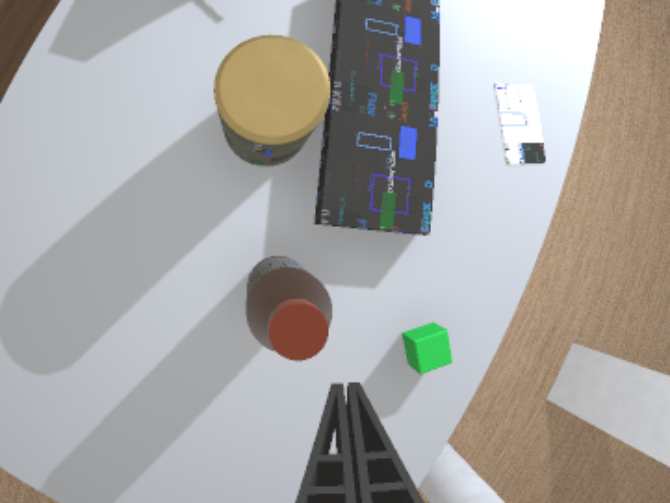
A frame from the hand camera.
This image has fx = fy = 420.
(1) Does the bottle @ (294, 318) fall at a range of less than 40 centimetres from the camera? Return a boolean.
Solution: true
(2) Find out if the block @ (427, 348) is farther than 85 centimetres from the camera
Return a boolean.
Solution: false
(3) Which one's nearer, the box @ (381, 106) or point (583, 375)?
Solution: The closer one is the box @ (381, 106).
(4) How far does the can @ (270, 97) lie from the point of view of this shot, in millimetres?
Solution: It's 242 millimetres away.
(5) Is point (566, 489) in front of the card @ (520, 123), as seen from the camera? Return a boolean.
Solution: false
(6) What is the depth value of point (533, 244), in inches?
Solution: Close to 16.2 inches.
